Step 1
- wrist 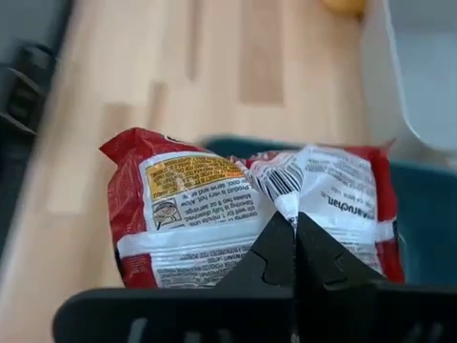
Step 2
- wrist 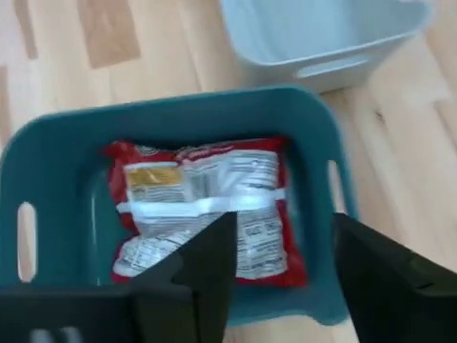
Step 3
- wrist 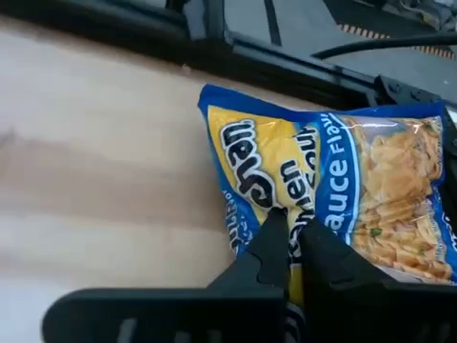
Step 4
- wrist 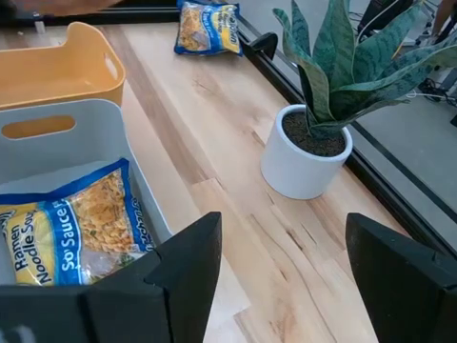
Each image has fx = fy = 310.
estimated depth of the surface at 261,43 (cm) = 59.8
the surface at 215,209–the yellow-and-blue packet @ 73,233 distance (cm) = 14.8
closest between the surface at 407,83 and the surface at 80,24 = surface at 407,83
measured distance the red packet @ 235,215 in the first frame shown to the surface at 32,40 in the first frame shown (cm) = 35.2
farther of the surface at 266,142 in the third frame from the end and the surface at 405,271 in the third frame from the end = surface at 266,142 in the third frame from the end
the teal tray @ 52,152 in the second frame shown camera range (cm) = 22.5
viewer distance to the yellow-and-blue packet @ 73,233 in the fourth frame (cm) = 26.0
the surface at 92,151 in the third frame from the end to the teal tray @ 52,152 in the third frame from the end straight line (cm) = 2.7
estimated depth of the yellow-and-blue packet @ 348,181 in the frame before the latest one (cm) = 11.0
